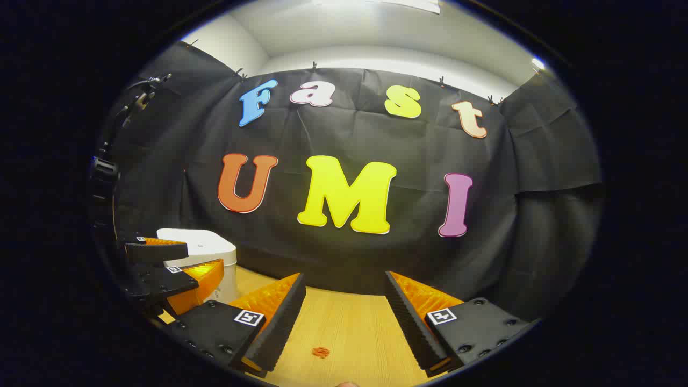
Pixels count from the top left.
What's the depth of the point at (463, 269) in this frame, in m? 0.676 m
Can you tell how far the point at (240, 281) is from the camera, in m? 0.607 m
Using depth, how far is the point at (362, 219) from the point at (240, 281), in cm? 67.5 cm
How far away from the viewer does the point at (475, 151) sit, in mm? 738 mm
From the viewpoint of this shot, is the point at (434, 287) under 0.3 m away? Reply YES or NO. NO
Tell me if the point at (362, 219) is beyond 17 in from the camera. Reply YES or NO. YES
